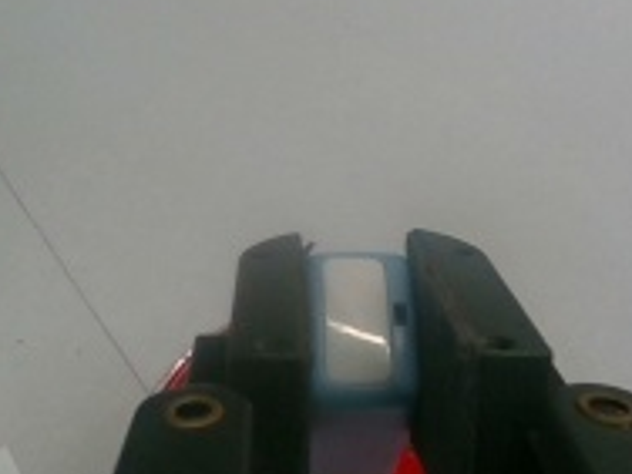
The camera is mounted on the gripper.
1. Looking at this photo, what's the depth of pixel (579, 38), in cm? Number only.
25.6
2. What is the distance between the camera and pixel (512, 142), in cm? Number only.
22.2
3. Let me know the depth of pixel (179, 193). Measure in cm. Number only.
20.4
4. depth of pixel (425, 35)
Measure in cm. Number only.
25.5
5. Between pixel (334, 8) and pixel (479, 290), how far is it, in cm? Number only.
20.0
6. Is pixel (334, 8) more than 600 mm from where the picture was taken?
no
